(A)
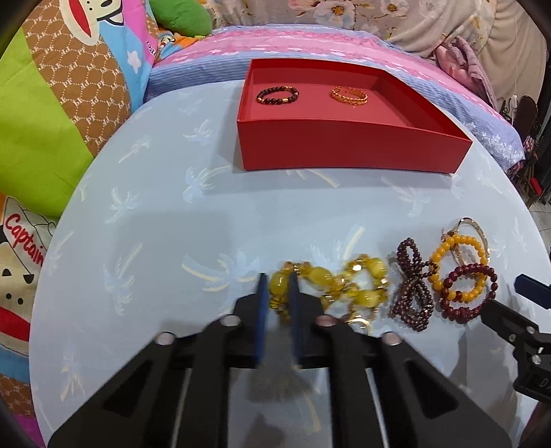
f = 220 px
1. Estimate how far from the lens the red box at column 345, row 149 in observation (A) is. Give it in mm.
165
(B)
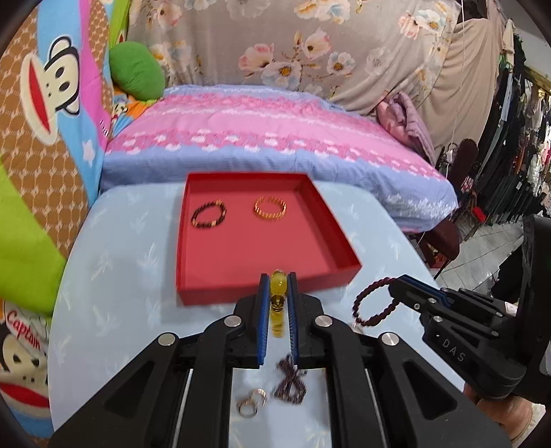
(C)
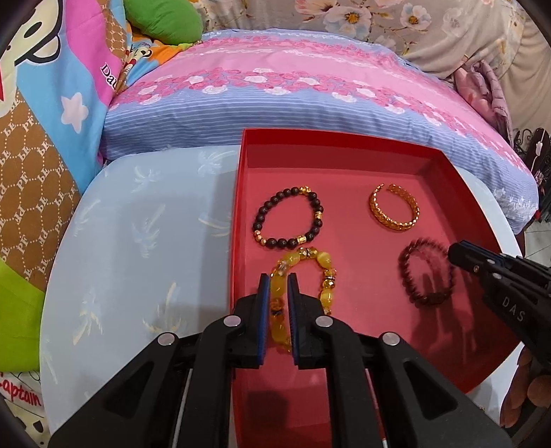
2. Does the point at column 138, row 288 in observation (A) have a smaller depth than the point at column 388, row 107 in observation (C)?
Yes.
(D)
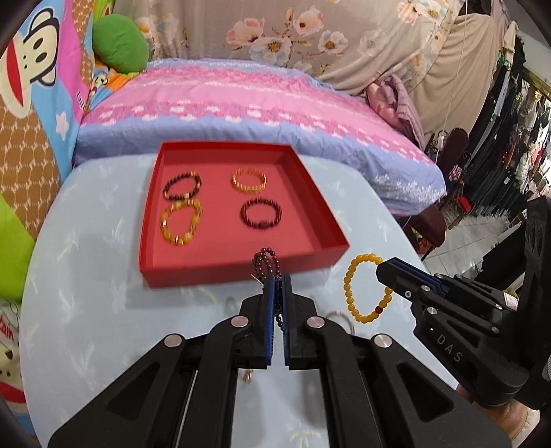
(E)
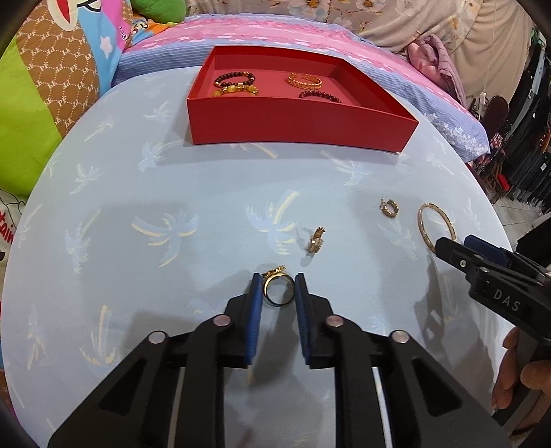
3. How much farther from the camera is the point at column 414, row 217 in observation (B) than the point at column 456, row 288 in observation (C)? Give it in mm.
479
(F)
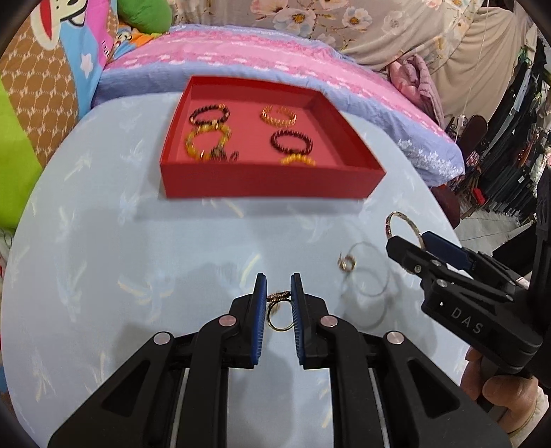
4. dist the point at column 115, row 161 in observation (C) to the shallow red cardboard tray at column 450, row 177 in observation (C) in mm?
435
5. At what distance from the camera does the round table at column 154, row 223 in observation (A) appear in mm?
152
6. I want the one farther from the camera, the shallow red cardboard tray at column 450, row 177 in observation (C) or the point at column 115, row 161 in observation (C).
point at column 115, row 161 in observation (C)
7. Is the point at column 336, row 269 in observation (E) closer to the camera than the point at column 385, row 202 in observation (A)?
Yes.
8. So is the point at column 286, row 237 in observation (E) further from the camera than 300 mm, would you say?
No.
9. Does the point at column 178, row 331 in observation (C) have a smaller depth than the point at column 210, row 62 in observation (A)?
Yes.
